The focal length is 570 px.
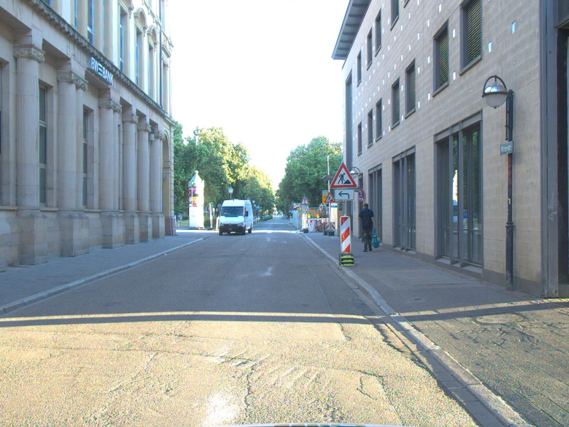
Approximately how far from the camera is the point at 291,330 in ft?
25.7

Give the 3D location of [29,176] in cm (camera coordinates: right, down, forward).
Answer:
(-723, -99, 1633)

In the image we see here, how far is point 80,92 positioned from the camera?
2024 centimetres

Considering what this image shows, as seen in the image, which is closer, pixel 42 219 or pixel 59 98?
pixel 42 219

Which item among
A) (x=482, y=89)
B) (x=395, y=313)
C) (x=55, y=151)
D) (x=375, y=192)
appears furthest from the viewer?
(x=375, y=192)

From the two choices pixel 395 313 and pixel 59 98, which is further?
pixel 59 98

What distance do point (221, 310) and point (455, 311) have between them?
3680mm

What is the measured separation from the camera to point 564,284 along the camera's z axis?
9.24 metres

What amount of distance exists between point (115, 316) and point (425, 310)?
4.86 metres

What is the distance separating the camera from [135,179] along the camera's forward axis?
90.9 feet

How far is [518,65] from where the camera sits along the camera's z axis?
1033cm

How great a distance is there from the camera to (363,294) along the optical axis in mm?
11530

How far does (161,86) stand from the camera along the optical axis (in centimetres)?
3454

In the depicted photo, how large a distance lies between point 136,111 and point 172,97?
10.6m

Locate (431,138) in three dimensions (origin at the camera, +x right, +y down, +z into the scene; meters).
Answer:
(4.16, -2.01, 16.19)

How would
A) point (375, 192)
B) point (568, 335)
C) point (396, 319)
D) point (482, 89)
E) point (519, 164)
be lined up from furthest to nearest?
point (375, 192), point (482, 89), point (519, 164), point (396, 319), point (568, 335)

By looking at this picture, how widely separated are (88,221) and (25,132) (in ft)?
16.2

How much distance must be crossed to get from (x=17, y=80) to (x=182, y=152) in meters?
59.5

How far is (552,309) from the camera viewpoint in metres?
8.35

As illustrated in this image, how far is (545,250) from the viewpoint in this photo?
9.34 meters

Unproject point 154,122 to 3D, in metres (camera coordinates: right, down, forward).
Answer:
(-7.29, -4.85, 32.12)

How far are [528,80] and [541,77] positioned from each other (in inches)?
19.5

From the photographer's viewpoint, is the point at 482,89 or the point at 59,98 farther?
the point at 59,98
